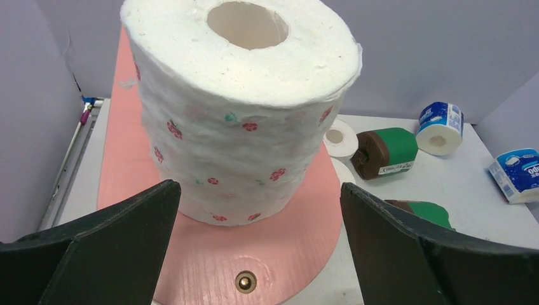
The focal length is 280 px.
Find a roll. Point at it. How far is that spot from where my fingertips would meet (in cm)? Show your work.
Where the fingertips would meet: pixel (258, 187), depth ≈ 14.9 cm
Roll: pixel (438, 136), depth ≈ 72.8 cm
Forward = object depth - fingertip depth = 72.8 - 14.9 = 57.9 cm
Right of the fingertips ≈ 46.1 cm
Down from the fingertips ≈ -6.8 cm
Distance = √(forward² + right² + down²) = √(57.9² + 46.1² + (-6.8)²) = 74.3 cm
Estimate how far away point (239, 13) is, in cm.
13.8
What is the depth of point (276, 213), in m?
0.20
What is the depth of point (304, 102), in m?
0.10
